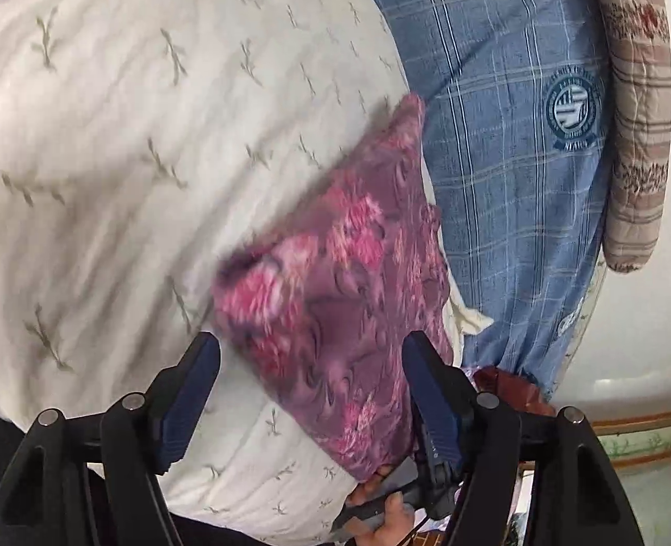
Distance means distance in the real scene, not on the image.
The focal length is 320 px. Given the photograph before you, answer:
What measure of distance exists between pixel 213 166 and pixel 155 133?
32 millimetres

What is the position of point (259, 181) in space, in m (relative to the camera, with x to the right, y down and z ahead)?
(-0.038, -0.045, 0.152)

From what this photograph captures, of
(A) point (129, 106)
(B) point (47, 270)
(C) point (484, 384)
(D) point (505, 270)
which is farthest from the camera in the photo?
(C) point (484, 384)

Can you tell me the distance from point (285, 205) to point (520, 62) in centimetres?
47.4

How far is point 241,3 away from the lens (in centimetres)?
13.0

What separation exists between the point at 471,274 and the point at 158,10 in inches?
26.05

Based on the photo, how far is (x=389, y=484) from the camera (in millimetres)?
284

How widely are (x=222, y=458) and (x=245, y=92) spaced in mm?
192

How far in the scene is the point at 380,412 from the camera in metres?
0.26

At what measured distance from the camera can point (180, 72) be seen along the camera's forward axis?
0.11 m

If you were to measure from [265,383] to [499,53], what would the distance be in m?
0.52

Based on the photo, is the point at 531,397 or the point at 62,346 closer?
the point at 62,346

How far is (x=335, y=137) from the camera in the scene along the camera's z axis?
20.9 centimetres

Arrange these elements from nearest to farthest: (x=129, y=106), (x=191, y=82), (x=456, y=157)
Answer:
(x=129, y=106), (x=191, y=82), (x=456, y=157)

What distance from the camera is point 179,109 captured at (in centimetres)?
11.2

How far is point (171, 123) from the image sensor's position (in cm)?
10.9

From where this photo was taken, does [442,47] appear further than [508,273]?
No

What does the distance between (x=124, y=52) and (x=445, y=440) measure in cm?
17.6

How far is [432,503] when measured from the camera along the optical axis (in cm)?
25.0

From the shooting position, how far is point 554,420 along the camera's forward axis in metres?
0.07

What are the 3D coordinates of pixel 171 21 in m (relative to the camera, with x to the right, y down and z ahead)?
(-0.073, -0.115, 0.098)

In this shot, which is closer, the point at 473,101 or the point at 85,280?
the point at 85,280

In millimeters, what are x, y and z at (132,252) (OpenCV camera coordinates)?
(-74, -7, 99)
